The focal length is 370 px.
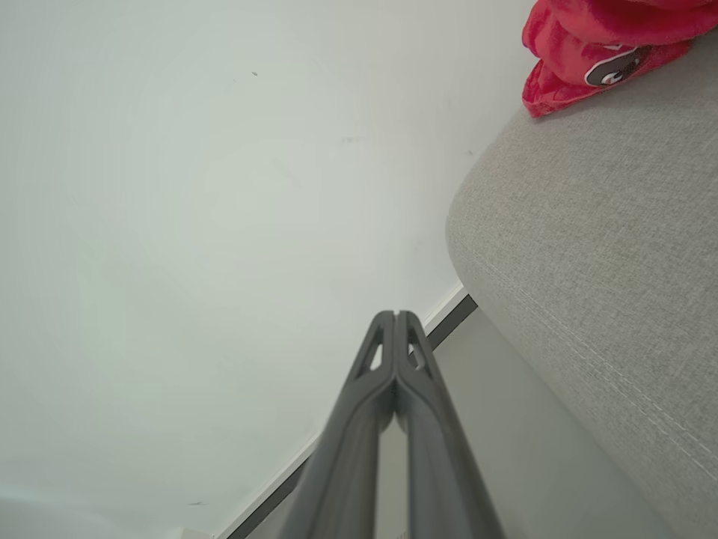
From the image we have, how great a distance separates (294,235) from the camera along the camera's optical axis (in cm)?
67.4

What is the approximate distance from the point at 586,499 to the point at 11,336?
971 mm

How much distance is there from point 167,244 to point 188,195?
96 millimetres

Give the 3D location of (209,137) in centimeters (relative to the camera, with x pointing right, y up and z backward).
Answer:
(-22.9, 20.3, -60.2)

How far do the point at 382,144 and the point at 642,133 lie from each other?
45.7 centimetres

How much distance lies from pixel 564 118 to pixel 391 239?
421 mm

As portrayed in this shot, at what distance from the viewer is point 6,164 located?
0.583 m

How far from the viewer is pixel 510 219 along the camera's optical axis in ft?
0.995

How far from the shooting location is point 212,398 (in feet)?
2.582

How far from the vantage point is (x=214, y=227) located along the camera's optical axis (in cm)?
65.5

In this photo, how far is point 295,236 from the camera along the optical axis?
67.5 centimetres

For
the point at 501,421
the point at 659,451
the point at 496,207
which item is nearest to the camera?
the point at 659,451

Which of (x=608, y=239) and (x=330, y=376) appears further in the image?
(x=330, y=376)

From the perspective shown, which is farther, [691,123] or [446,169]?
[446,169]

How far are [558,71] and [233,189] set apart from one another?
1.658 ft

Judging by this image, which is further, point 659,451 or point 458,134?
point 458,134

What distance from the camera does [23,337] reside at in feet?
2.269

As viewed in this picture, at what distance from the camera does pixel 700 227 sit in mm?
158

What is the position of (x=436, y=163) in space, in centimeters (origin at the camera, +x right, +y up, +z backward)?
(13.8, 18.9, -65.1)

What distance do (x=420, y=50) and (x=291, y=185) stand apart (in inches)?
11.68

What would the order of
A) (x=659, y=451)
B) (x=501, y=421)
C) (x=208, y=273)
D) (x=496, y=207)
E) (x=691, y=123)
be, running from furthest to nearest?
(x=208, y=273), (x=501, y=421), (x=496, y=207), (x=691, y=123), (x=659, y=451)

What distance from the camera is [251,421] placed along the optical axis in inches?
32.41

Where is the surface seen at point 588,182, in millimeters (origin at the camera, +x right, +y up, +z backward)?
(157, 60, -236)
